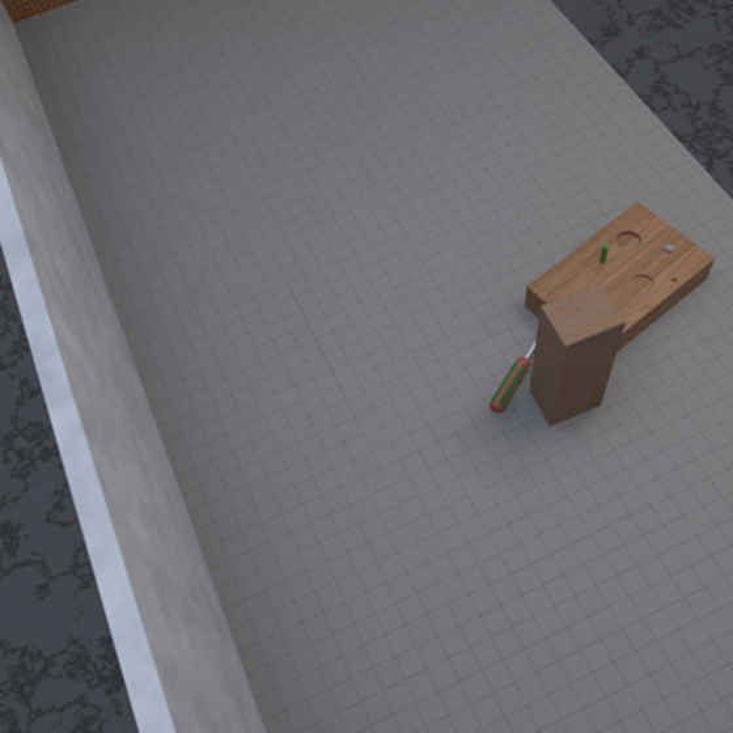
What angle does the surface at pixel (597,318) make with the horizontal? 0°
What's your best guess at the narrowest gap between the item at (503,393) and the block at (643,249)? 6 mm
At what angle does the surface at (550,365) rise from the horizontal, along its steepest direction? 90°
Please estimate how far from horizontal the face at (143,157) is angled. 0°
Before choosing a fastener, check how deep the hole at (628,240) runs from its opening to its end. 6 mm
